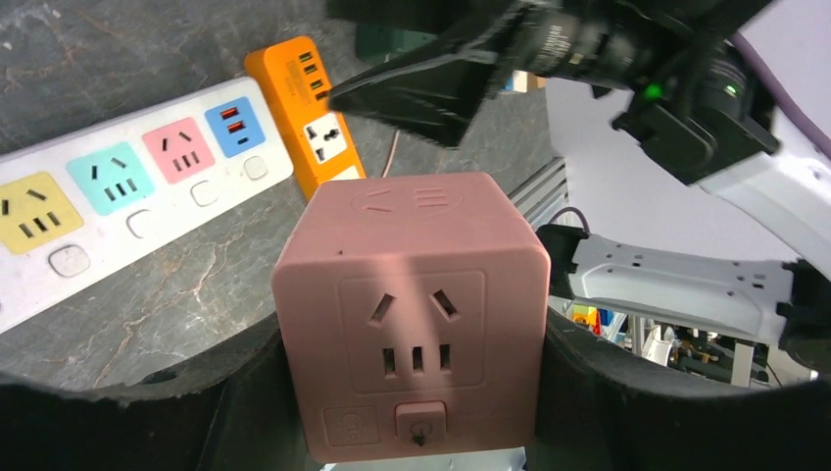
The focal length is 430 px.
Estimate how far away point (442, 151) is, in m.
0.52
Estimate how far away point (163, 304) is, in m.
0.30
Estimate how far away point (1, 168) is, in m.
0.21
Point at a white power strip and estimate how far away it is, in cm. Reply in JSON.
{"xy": [117, 186], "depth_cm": 24.9}
